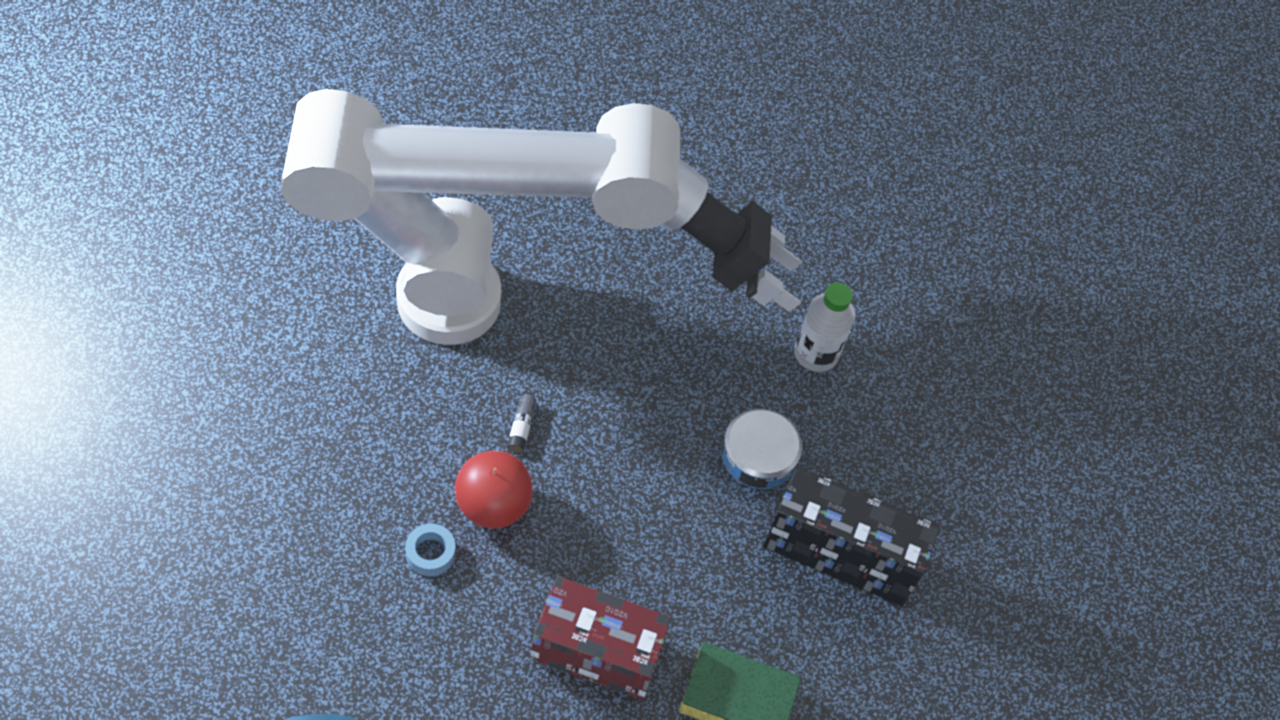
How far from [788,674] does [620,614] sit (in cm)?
18.2

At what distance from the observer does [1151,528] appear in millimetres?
1711

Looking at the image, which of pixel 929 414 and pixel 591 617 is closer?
pixel 591 617

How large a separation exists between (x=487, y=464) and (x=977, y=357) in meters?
0.60

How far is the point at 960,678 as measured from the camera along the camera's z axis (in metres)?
1.60

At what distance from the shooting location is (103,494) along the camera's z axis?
5.262 ft

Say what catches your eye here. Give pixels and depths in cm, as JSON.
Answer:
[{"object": "box", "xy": [599, 637], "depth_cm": 150.7}]

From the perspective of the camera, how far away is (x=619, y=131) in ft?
5.23

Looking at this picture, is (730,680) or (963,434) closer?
(730,680)

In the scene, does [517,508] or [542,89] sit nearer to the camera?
[517,508]

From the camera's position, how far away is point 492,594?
159.1 centimetres

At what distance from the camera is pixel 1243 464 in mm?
1766

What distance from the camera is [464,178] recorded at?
5.088ft

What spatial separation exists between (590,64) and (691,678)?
32.80 inches

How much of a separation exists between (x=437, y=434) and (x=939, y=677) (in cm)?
59.2

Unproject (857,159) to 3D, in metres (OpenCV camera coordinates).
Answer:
(0.274, -0.253, 1.941)

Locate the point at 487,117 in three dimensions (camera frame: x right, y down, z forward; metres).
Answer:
(-0.189, -0.301, 1.915)

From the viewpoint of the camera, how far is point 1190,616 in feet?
5.45
